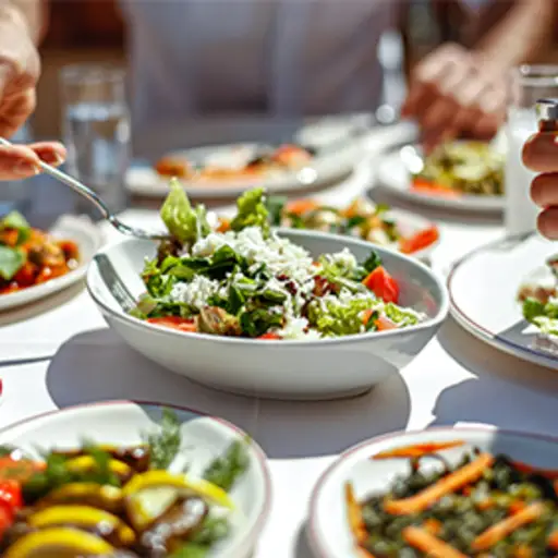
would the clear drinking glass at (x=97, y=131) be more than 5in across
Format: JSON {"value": false}
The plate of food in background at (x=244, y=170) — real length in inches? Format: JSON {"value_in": 9.2}
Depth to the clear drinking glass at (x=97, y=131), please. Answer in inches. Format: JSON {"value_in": 45.2}
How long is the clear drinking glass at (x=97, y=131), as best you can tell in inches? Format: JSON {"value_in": 5.5}
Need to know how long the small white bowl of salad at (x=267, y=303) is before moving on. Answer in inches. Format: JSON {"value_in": 8.6}
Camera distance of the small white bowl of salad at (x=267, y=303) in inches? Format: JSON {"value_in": 29.3}
